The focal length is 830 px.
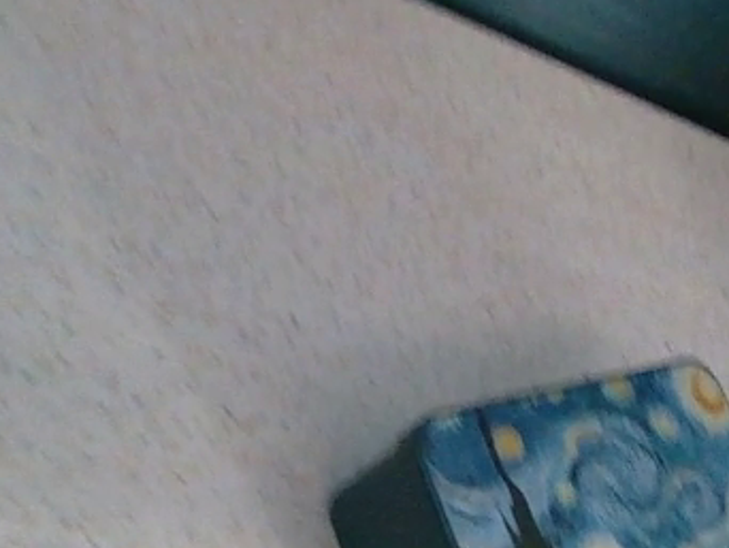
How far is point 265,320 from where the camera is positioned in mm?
369

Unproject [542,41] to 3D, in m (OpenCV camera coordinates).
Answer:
(0.127, -0.165, 0.611)

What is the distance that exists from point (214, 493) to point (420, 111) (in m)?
0.274

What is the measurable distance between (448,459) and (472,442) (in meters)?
0.013

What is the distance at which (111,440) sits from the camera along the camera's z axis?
0.307 meters

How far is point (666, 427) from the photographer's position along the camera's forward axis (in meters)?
0.340

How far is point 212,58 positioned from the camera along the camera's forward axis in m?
0.442

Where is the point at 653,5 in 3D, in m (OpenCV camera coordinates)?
(0.198, -0.183, 0.589)

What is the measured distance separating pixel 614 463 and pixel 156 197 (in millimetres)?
228

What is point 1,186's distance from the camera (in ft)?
1.130

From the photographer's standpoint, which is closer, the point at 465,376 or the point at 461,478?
the point at 461,478

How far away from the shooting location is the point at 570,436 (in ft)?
1.025

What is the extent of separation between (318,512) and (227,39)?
260 mm

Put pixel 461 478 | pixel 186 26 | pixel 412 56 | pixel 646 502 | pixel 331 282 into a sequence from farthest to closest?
pixel 412 56, pixel 186 26, pixel 331 282, pixel 646 502, pixel 461 478

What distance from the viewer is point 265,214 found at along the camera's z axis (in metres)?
0.402

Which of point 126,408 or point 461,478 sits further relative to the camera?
point 126,408

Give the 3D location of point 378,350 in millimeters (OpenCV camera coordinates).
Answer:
(6, 36, 390)

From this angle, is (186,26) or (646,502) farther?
(186,26)

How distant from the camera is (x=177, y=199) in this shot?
0.383m

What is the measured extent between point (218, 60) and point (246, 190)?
0.083 m

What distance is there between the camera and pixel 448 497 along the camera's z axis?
27.2 centimetres

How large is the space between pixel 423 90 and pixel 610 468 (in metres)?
0.278

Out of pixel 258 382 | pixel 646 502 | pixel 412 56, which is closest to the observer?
pixel 646 502
